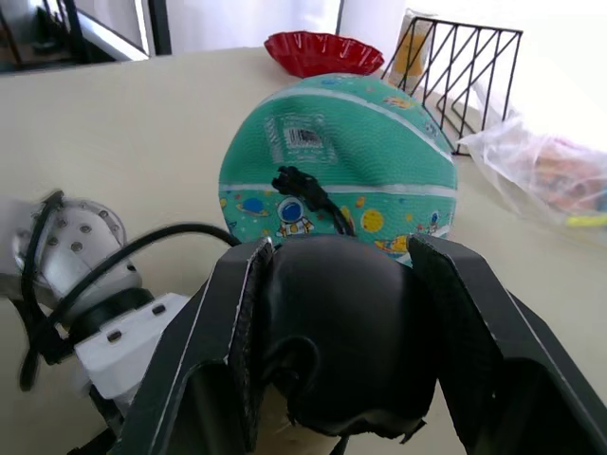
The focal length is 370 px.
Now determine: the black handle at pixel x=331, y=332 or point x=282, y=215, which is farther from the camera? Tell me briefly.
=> Point x=282, y=215 is further.
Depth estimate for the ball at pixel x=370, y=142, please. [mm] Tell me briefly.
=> The camera is 211mm from the ball at pixel x=370, y=142.
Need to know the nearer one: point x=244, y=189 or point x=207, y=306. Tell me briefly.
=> Point x=207, y=306, it seems.
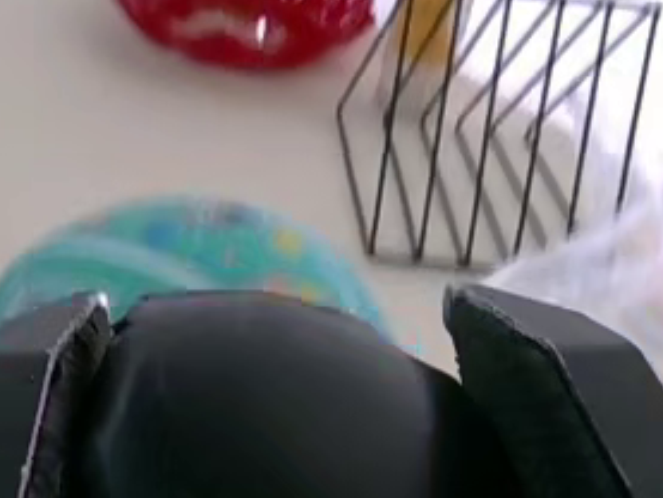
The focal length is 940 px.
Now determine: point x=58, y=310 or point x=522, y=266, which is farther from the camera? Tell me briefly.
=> Point x=522, y=266 is further.
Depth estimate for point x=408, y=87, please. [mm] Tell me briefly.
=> The camera is 768mm from point x=408, y=87.
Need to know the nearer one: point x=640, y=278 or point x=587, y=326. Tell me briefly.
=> Point x=587, y=326, it seems.
